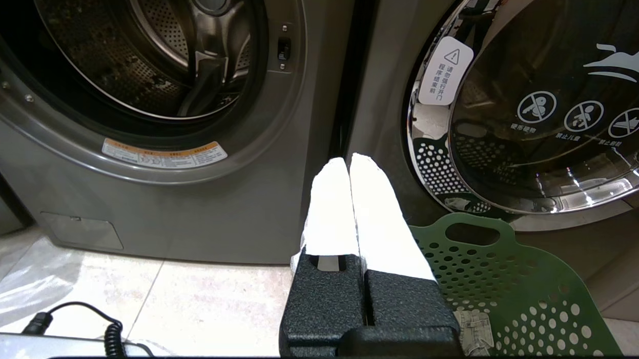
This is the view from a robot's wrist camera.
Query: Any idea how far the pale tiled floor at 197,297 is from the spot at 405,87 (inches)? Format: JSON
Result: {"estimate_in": 26.8}
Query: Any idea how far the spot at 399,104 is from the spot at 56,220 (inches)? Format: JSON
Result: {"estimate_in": 32.0}
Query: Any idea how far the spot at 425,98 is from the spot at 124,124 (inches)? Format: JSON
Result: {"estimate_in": 22.5}
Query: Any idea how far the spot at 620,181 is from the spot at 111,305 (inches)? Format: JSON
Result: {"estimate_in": 42.8}
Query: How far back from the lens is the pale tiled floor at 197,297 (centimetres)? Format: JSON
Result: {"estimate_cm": 81.3}
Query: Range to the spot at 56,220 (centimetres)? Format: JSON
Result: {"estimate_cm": 77.6}
